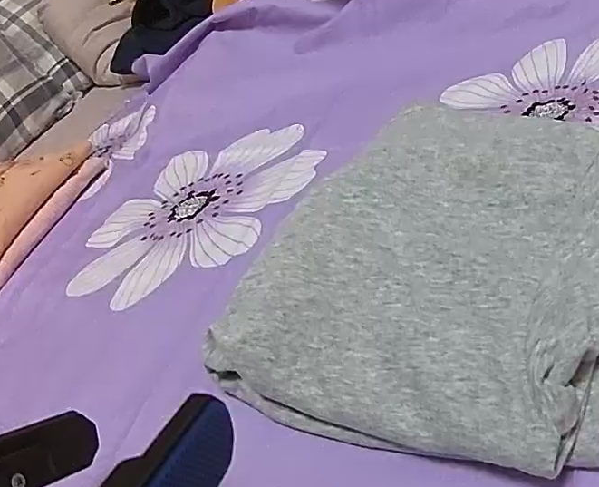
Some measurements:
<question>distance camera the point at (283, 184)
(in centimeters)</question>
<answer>Its depth is about 48.5 centimeters.</answer>
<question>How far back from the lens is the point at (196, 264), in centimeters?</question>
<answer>Somewhere near 44.3 centimeters.</answer>
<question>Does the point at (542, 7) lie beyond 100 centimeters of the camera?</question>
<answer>No.</answer>
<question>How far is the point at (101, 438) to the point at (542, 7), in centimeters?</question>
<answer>Close to 57.2 centimeters.</answer>
